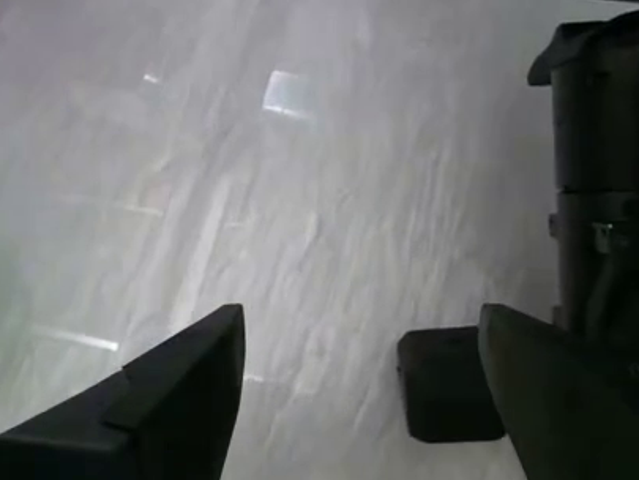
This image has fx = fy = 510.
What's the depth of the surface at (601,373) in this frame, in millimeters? 72 mm
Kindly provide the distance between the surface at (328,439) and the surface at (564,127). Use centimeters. 15.7 cm
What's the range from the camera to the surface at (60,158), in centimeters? 25.1 cm
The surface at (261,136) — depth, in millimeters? 267 mm
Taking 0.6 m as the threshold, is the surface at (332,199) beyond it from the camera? no
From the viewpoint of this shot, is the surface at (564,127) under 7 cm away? no
